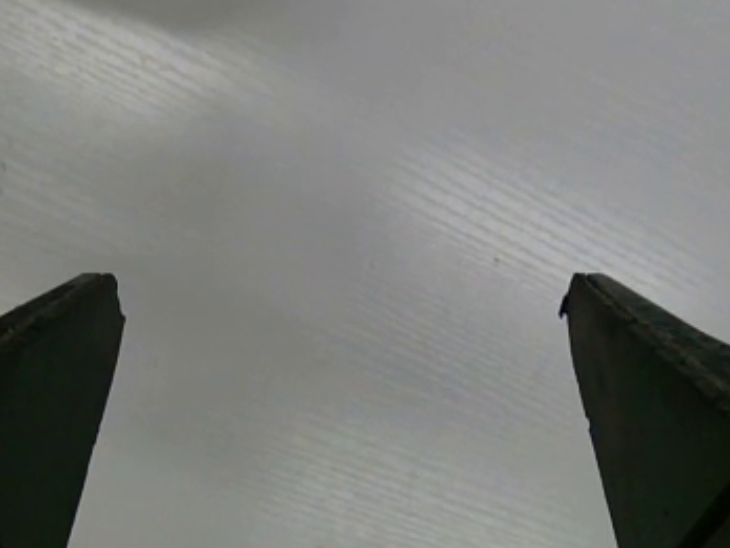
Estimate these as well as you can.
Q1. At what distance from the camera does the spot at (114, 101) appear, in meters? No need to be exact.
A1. Roughly 0.28m.

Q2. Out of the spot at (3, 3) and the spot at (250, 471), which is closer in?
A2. The spot at (3, 3).

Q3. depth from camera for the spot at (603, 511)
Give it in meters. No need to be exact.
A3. Roughly 0.35m.

